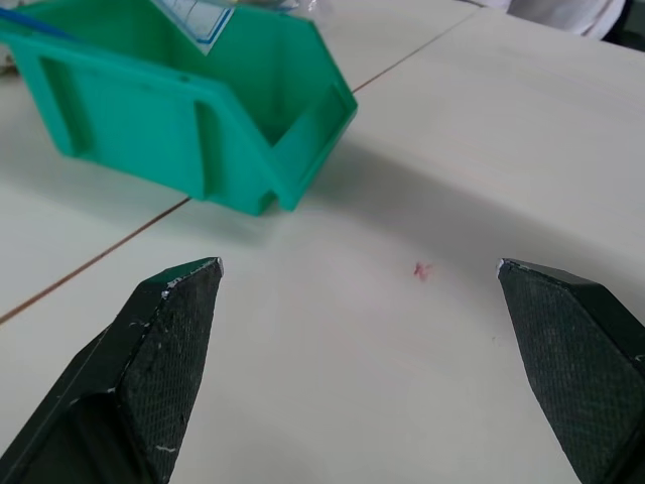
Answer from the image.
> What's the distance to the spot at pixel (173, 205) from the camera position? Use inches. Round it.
Approx. 10 in.
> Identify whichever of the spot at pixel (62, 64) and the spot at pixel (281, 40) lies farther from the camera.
The spot at pixel (281, 40).
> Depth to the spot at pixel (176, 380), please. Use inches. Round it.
Approx. 3 in.
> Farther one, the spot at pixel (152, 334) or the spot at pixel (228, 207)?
The spot at pixel (228, 207).
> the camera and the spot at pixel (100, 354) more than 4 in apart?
No.
